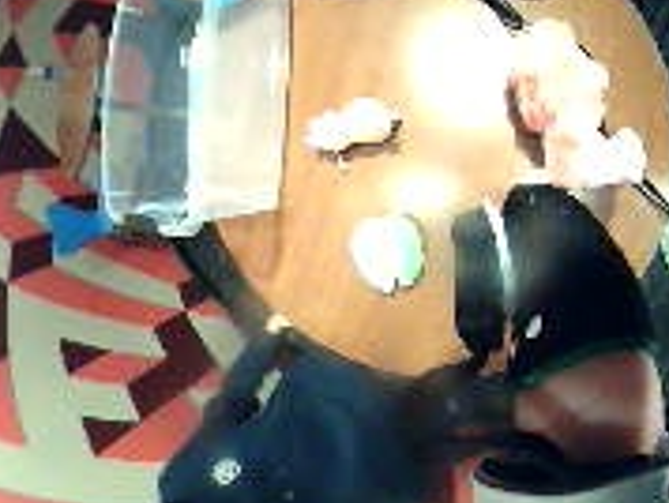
### Can you see whether the spot at pixel (317, 91) or the spot at pixel (216, 354) is farther from the camera? Return JSON.
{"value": "spot at pixel (216, 354)"}

### So how far is the spot at pixel (486, 148) from the spot at pixel (396, 28), in centimetres? Return JSON.
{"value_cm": 20}

### The spot at pixel (264, 185) is how far from the camera, in centimetres? Return JSON.
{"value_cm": 41}

### Need depth of the spot at pixel (475, 110) from the camera. Use centimetres. Return JSON.
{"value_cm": 31}

### How far does the spot at pixel (396, 28) lie from the point of view of this shot, in centimetres? Return JSON.
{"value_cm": 33}

### Tell me if the spot at pixel (486, 148) is nearer to the camera than 70 centimetres. Return JSON.
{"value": true}

